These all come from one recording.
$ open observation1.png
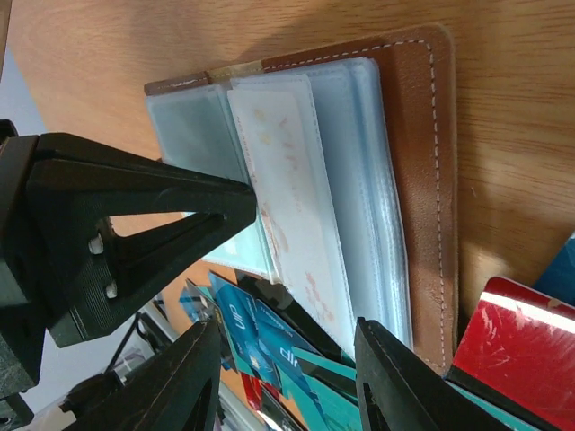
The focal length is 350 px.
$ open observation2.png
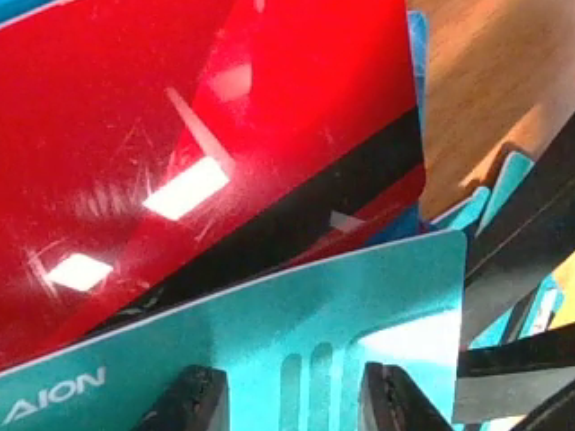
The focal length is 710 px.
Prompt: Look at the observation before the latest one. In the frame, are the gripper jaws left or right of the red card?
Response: left

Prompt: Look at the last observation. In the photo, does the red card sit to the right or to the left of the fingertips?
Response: left

